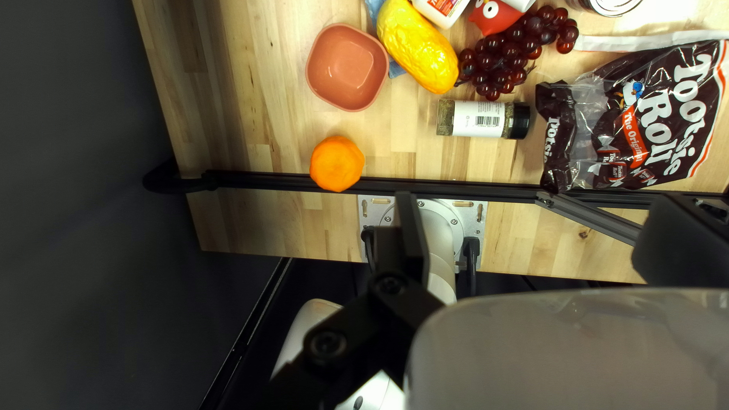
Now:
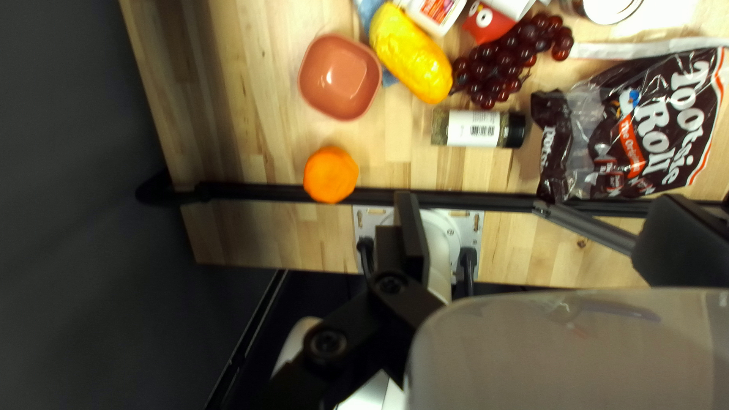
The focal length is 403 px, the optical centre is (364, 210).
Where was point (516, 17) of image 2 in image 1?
[522, 9]
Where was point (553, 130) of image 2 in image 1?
[557, 121]
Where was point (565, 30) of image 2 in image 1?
[570, 22]
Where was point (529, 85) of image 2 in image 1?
[533, 76]
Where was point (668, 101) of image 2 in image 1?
[670, 93]
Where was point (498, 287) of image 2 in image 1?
[500, 278]
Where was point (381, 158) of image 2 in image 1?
[386, 148]
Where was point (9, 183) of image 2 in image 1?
[23, 168]
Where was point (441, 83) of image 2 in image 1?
[447, 73]
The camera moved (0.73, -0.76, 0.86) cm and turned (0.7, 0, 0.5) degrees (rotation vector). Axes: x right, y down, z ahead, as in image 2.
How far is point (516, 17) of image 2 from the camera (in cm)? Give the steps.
In image 1: (522, 9)
Lens distortion: small
Without the rotation = (522, 9) rotated by (-0.7, 0, -0.5) degrees = (519, 14)
Shift in x = 519 − 516 = 3 px, too small to triangulate
Depth by eye ≈ 38.6 cm
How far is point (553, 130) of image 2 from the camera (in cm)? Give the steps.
In image 1: (557, 121)
Lens distortion: small
Without the rotation = (557, 121) rotated by (-0.7, 0, -0.5) degrees = (556, 124)
Shift in y = 124 − 130 = -6 px, too small to triangulate
Depth by eye ≈ 45.0 cm
